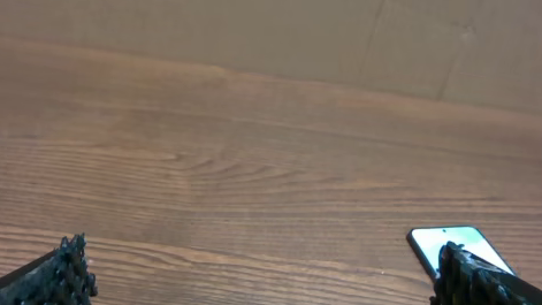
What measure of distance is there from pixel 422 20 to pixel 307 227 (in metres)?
0.409

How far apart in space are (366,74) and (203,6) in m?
0.286

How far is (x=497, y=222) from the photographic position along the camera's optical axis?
0.398 metres

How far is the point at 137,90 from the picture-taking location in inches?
19.83

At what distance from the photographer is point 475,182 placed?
45.2 cm

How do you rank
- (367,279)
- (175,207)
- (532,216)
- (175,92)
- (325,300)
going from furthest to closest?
1. (175,92)
2. (532,216)
3. (175,207)
4. (367,279)
5. (325,300)

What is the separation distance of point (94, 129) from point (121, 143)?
0.041 m

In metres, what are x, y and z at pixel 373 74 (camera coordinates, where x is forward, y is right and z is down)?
(0.621, 0.171, -0.131)

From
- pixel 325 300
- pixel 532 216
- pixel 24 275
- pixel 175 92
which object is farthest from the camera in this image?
pixel 175 92

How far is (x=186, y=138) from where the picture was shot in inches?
17.00

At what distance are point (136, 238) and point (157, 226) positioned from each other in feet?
0.068

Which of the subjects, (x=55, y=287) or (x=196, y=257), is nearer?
(x=55, y=287)

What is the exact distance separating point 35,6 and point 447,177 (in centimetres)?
64.7

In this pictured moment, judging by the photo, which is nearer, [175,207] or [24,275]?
[24,275]

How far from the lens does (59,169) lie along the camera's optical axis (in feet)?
1.175

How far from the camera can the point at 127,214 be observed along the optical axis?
0.327 metres

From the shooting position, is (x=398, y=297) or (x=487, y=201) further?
(x=487, y=201)

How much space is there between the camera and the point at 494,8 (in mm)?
562

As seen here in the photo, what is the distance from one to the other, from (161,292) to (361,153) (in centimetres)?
28.8

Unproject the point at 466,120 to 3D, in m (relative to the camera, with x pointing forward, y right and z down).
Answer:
(0.591, 0.309, -0.051)

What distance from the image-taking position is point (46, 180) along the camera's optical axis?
0.344 meters

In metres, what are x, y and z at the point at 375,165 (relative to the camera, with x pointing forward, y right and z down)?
(0.448, 0.124, 0.015)

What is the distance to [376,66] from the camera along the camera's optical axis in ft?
2.012
